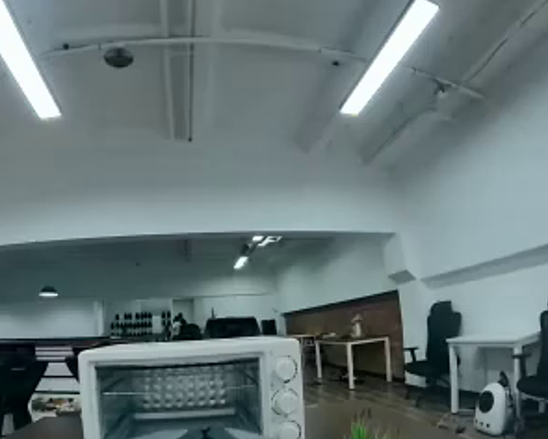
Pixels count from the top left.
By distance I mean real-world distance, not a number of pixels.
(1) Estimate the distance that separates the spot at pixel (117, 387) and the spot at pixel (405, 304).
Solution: 410.7cm or so.
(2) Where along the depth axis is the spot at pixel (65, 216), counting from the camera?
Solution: Depth: 263.1cm.
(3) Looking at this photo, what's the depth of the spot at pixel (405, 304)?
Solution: Looks like 382.9cm.
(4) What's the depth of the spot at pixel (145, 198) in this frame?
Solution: About 300.2cm.
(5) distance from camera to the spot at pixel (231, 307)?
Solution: About 461.9cm from the camera.
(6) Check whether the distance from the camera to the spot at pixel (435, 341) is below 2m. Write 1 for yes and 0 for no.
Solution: 0
